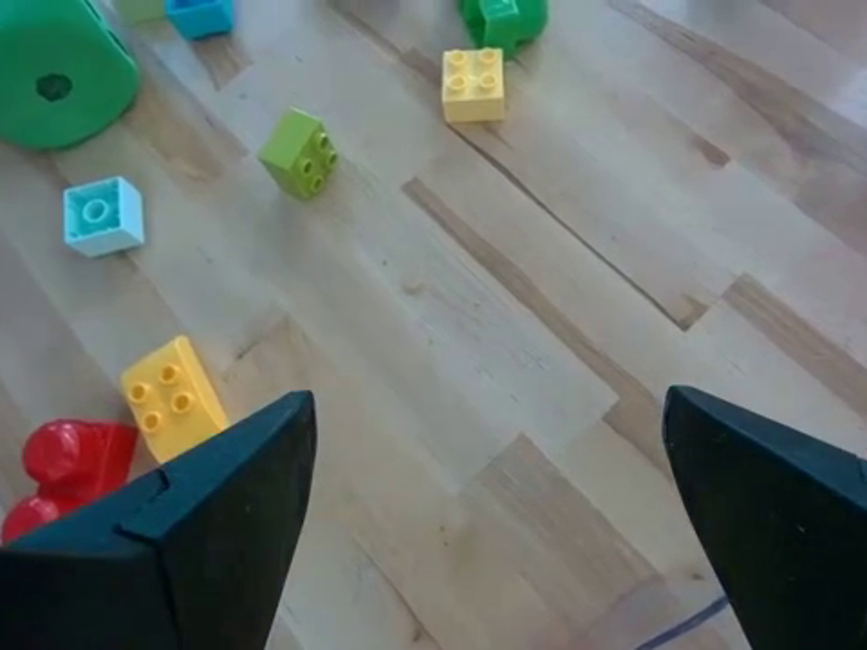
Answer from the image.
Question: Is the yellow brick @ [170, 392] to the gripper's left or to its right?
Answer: My answer: left.

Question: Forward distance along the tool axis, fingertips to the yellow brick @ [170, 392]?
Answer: About 14.8 centimetres, forward only.

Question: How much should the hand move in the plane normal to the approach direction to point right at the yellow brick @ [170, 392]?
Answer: Shift 14.1 centimetres left and 7.0 centimetres down.

